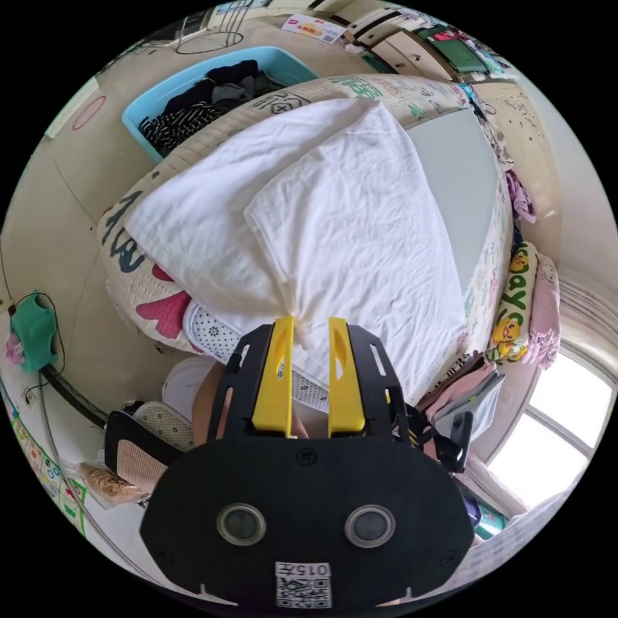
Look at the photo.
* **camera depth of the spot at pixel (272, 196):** 16.7 centimeters
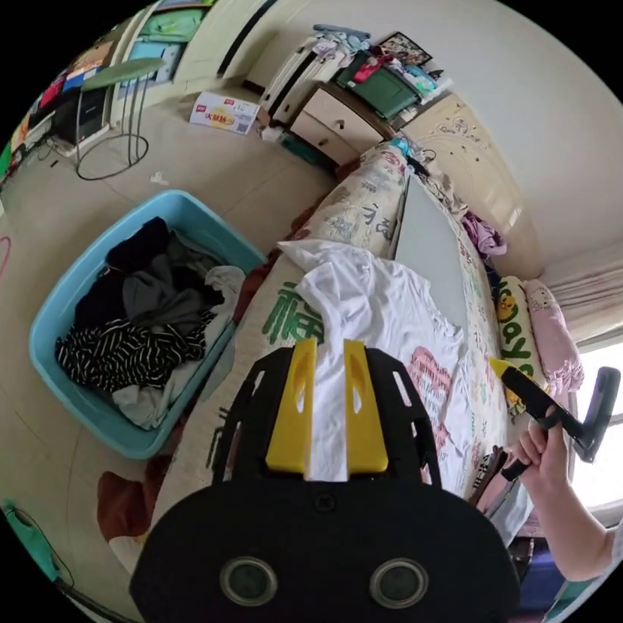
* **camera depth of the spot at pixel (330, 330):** 32.5 centimeters
